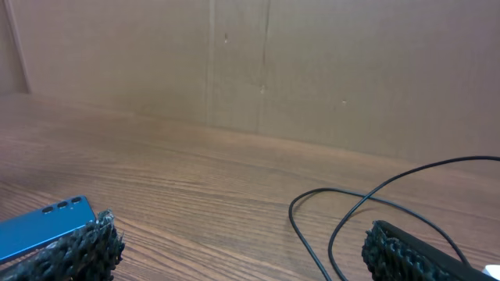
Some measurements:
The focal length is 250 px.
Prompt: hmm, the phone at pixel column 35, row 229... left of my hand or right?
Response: My answer: left.

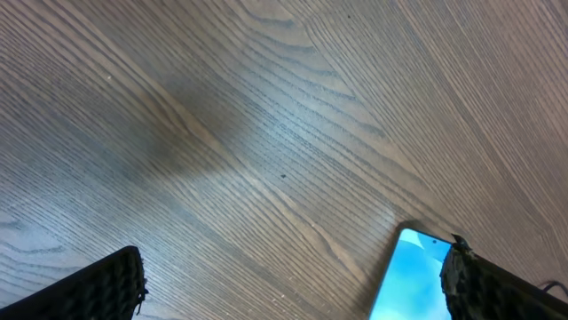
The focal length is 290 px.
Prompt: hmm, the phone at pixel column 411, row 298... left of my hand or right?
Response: My answer: right.

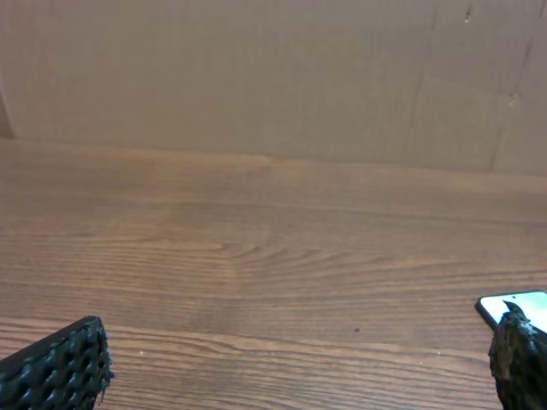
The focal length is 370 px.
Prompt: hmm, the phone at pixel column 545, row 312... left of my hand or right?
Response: My answer: right.

